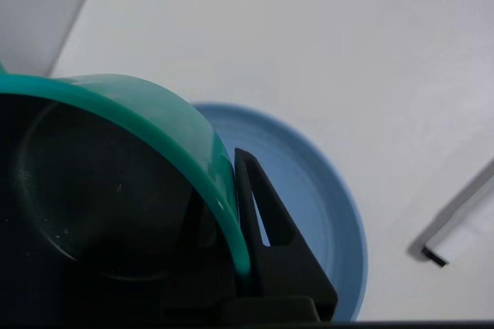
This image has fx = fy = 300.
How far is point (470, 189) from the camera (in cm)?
17.5
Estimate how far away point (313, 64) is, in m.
0.202
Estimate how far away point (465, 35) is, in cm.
17.3
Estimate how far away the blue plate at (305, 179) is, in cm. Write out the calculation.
True span ≈ 13.6 cm
Opposite edges: (246, 109), (364, 291)
Span in the image = sqrt((364 - 246)^2 + (291 - 109)^2) = 217 px
Depth = focal length * true span / span in the image = 300 * 13.6 / 217 = 18.8 cm
